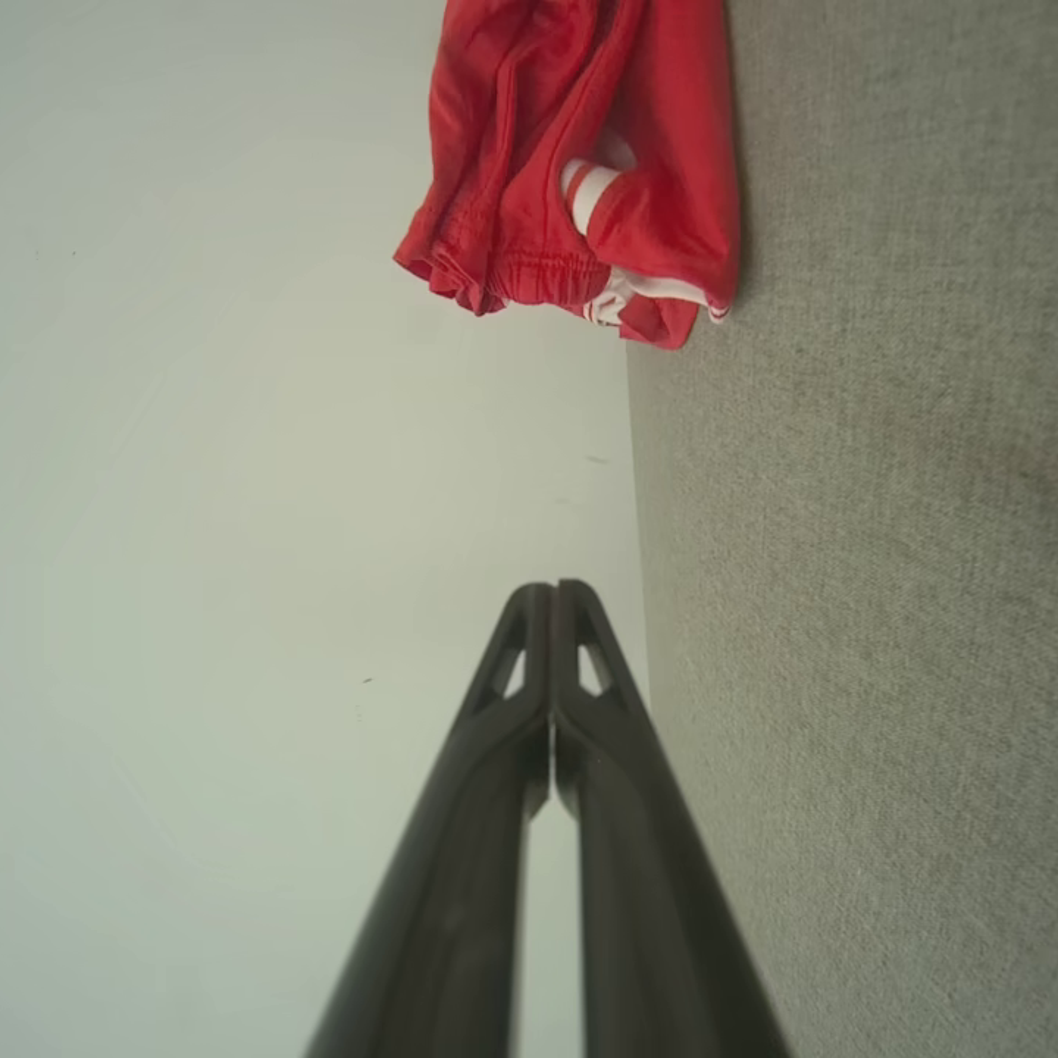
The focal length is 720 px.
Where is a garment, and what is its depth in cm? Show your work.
Pixel: (579, 147)
Edges: (432, 174), (736, 174)
Span in the image = 736 - 432 = 304 px
Physical span ≈ 8.4 cm
Depth = focal length · physical span / span in the image = 720 · 8.4 / 304 = 19.9 cm
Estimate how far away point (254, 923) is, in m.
0.689
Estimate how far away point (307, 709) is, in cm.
64.6
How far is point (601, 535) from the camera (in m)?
0.621
